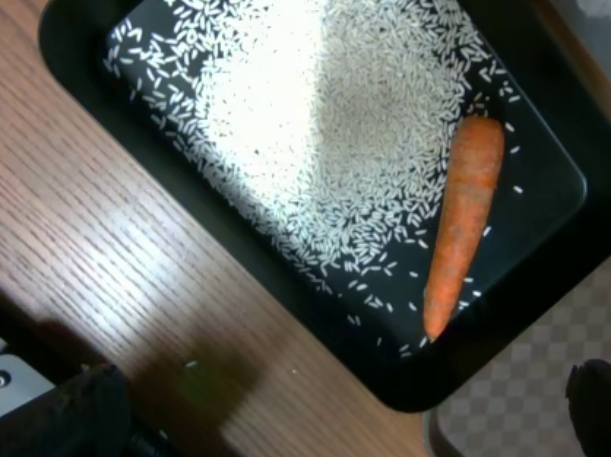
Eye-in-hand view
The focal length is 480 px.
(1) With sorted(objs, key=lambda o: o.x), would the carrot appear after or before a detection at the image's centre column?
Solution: after
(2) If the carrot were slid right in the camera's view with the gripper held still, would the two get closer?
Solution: no
